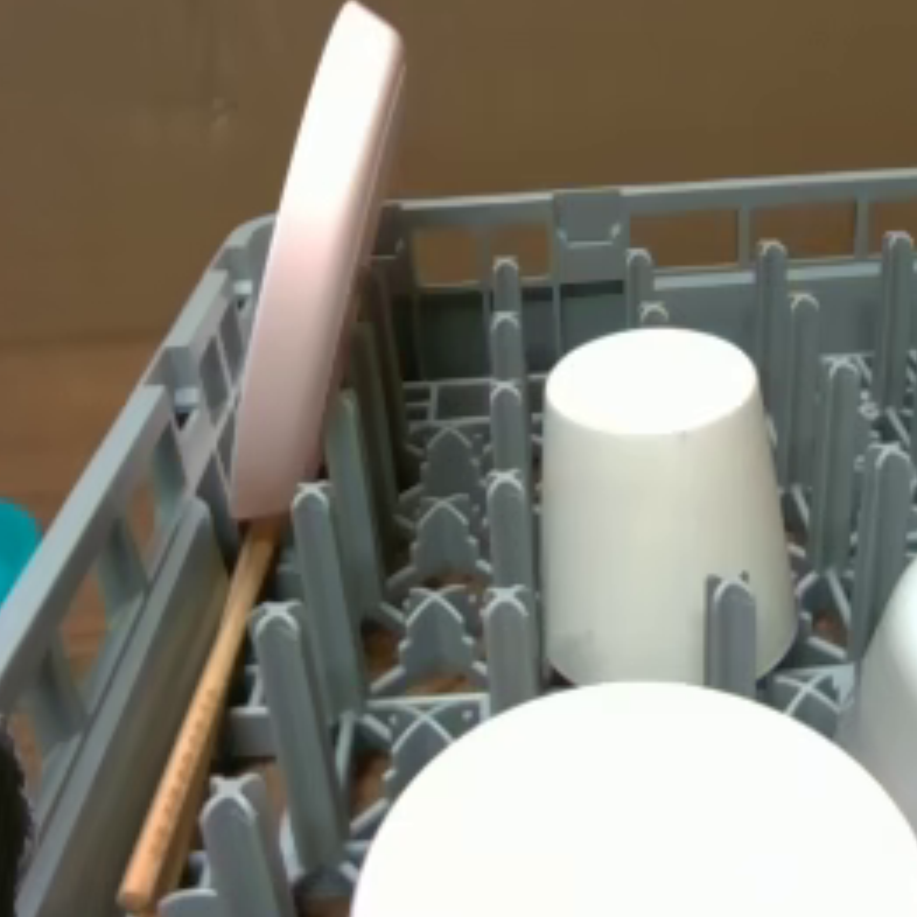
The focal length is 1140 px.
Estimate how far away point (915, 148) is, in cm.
59.3
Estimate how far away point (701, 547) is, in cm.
28.8
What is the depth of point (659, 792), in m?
0.201
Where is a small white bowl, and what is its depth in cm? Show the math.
Pixel: (638, 841)
Opposite edges: (379, 838), (915, 838)
Size in the image = 915 − 379 = 536 px
True size ≈ 9.2 cm
Depth = focal length × true size ÷ size in the image = 1140 × 9.2 ÷ 536 = 19.6 cm
